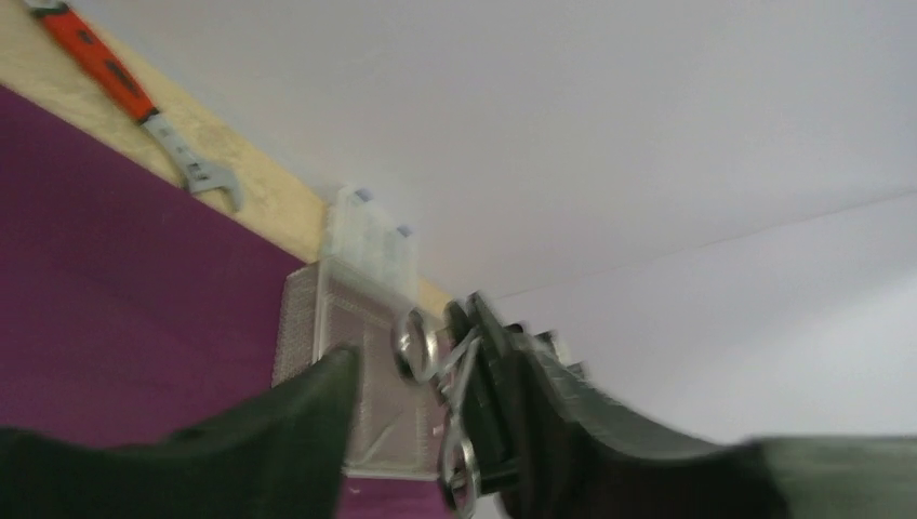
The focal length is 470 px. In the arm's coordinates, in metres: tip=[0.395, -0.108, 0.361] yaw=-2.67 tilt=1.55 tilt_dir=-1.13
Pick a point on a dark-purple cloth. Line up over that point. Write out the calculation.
Dark-purple cloth: at (142, 281)
Where the gripper would land: left of the picture
Error right in the picture: about 0.047 m
Error up in the picture: about 0.176 m
Picture right, in the arm's axes = (cos(yaw), sin(yaw)) = (cos(-2.67), sin(-2.67)) = (-0.891, -0.454)
Picture up, in the arm's axes = (-sin(yaw), cos(yaw)) = (0.454, -0.891)
Move = error right * picture right + error up * picture up = 0.047 * (-0.891, -0.454) + 0.176 * (0.454, -0.891) = (0.038, -0.178) m
Target = tip + move = (0.395, -0.108) + (0.038, -0.178) = (0.433, -0.286) m
Distance to move = sqrt(0.038^2 + (-0.178)^2) = 0.182 m
Lined up to begin with (within 0.02 m)? 0.182 >= 0.02, so no
